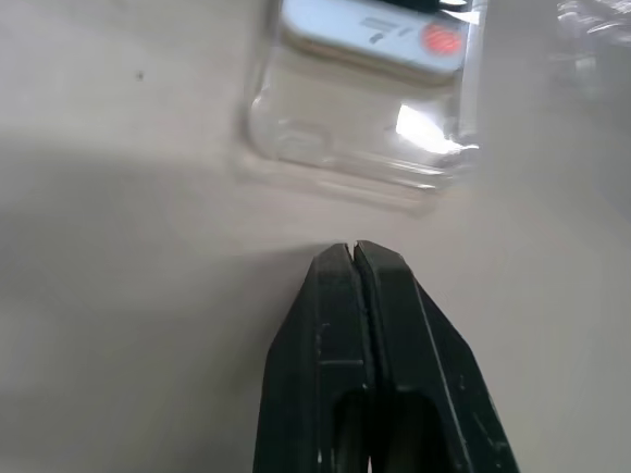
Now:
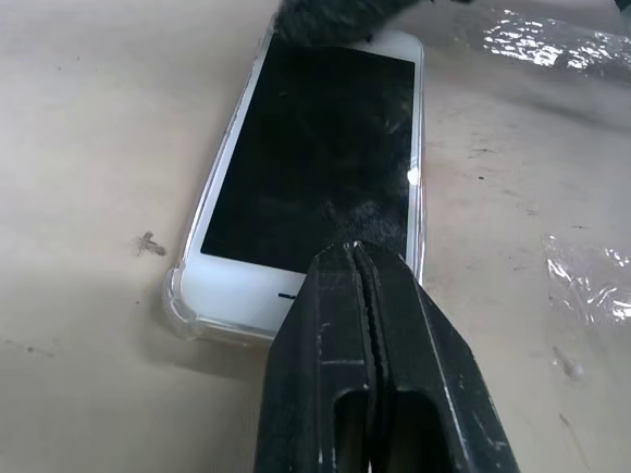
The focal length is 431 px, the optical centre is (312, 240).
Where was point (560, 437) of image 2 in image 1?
[548, 115]
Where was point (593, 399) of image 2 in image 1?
[577, 98]
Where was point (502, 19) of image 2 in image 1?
out of view
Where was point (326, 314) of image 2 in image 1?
on the gripper
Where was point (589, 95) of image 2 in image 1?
out of view
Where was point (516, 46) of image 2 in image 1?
out of view
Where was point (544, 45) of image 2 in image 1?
out of view
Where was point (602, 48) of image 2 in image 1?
out of view
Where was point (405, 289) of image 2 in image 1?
on the gripper
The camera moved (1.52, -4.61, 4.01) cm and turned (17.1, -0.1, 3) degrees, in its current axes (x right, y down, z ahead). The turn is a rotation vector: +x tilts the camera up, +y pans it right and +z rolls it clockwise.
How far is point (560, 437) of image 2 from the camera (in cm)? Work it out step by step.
Match in image 1: (548, 115)
Lens distortion: small
With the camera's turn undone = (548, 115) rotated by (-17.1, 0.1, -3) degrees = (535, 235)
Parallax in y = 235 − 437 = -202 px
Pixels from centre = 235 − 240 = -5 px
Depth = (focal length × move down − pixels from centre × move ahead) ÷ parallax = (431 × (-4.61) − (-5) × 4.01) ÷ (-202) = (-1986.91 − (-20.05)) ÷ (-202) = -1966.86 ÷ (-202) = 9.7 cm
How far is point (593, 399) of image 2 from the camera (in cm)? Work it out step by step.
Match in image 1: (577, 98)
Lens distortion: small
With the camera's turn undone = (577, 98) rotated by (-17.1, 0.1, -3) degrees = (559, 219)
Parallax in y = 219 − 399 = -180 px
Pixels from centre = 219 − 240 = -21 px
Depth = (focal length × move down − pixels from centre × move ahead) ÷ parallax = (431 × (-4.61) − (-21) × 4.01) ÷ (-180) = (-1986.91 − (-84.21)) ÷ (-180) = -1902.7 ÷ (-180) = 10.6 cm
